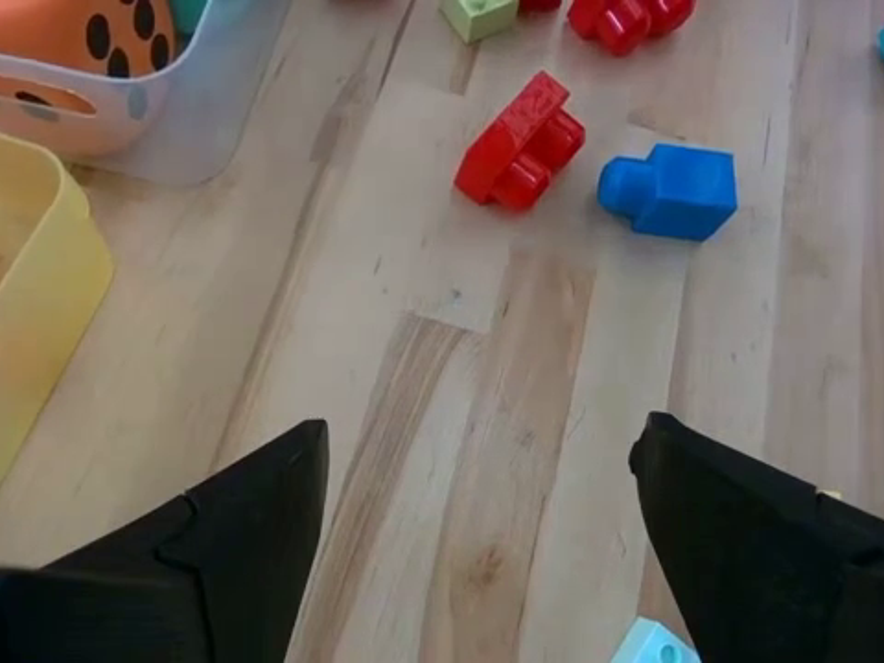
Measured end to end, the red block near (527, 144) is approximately 6.0cm.
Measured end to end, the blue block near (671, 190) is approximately 6.2cm.
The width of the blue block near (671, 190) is 4.1cm.
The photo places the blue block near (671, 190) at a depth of 27.2cm.
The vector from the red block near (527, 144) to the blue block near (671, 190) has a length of 7.0cm.
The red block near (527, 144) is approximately 3.6cm in width.
